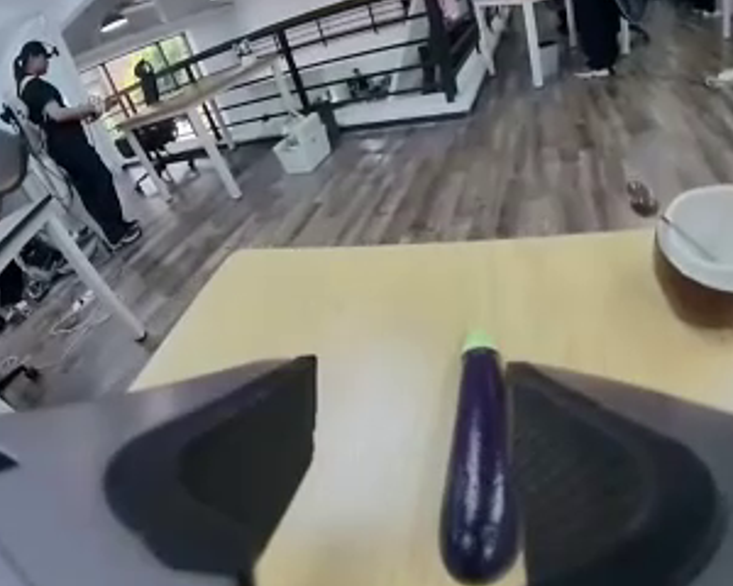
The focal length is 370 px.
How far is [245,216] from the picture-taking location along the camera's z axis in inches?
91.96

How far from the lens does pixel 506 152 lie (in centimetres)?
186.4

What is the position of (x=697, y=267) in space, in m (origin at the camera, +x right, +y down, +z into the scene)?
(0.203, -0.002, 0.179)

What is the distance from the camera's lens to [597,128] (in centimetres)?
173.8

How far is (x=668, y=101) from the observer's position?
66.68 inches

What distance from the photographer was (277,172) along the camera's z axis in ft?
8.870

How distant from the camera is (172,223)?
2.696 metres

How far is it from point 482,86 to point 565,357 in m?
3.214

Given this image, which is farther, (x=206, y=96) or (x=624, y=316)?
(x=206, y=96)

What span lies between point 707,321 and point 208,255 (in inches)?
89.63

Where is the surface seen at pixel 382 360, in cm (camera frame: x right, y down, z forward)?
(1.2, 5.4, 30.5)

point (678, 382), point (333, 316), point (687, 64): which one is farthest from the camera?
point (687, 64)

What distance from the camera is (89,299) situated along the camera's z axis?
2244 millimetres

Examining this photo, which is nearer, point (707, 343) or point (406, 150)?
point (707, 343)

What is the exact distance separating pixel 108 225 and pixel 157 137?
3.950 feet

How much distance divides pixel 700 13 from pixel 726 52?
2.377 m

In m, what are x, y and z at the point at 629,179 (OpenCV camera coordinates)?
(1.204, -0.459, 1.374)

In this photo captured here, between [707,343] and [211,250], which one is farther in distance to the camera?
[211,250]

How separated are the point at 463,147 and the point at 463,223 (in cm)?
77.5

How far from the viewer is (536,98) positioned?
2266mm

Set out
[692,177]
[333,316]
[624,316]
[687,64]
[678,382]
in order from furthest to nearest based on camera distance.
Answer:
[687,64], [692,177], [333,316], [624,316], [678,382]

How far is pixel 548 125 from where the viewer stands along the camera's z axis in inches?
76.07

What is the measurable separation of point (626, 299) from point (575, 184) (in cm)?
152.7
